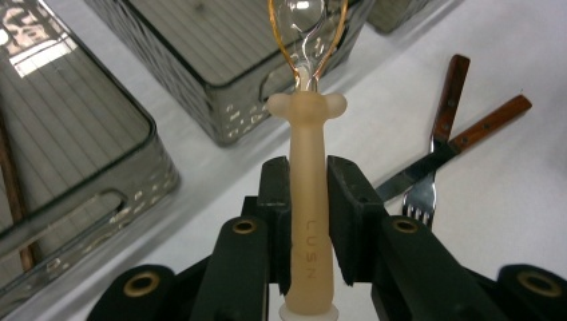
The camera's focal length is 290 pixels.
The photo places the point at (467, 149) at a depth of 24 cm.
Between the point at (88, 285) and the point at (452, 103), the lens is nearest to the point at (88, 285).
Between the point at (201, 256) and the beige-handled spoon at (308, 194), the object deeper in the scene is the point at (201, 256).
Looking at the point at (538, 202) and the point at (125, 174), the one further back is the point at (538, 202).
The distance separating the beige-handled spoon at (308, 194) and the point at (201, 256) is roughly 13 cm.
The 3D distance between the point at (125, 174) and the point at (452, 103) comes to 25 cm.
